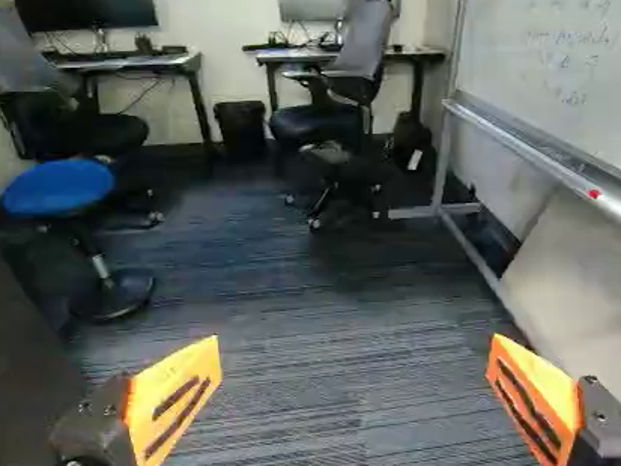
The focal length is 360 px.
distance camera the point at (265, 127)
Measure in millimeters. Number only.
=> 3048
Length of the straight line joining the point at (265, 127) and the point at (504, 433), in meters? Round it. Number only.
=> 2.70
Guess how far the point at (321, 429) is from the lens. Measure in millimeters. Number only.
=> 1036
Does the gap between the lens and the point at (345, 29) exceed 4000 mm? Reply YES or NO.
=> NO
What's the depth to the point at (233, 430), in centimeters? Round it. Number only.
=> 105
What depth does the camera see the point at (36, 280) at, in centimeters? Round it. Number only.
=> 175
